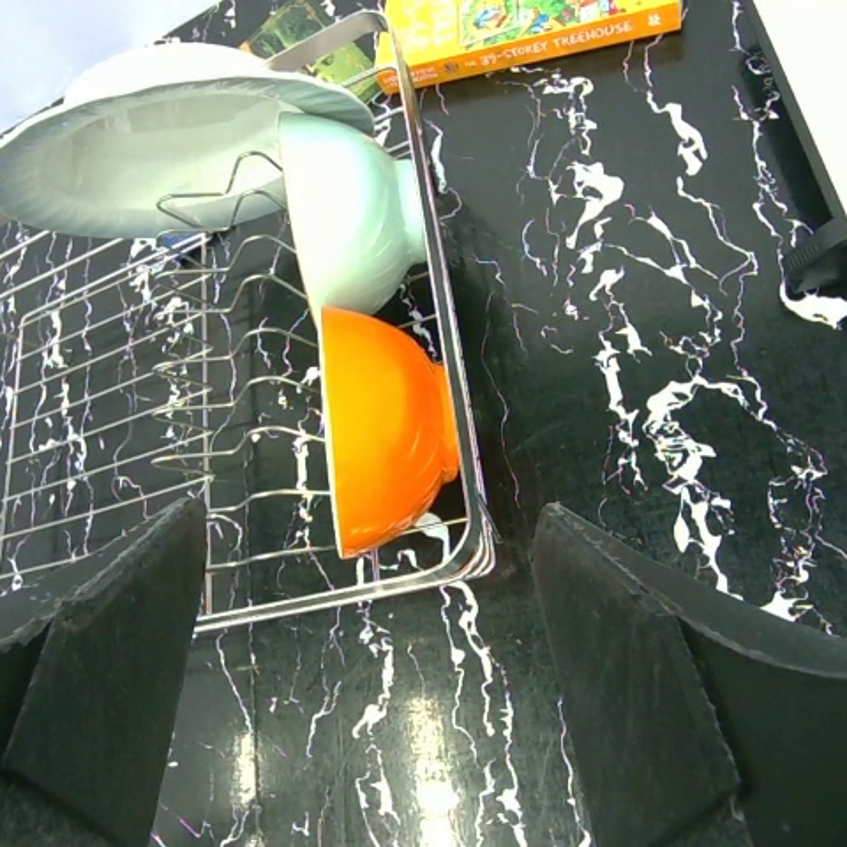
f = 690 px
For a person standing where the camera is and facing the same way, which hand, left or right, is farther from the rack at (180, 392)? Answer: right
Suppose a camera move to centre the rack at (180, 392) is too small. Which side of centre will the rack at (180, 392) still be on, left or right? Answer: left
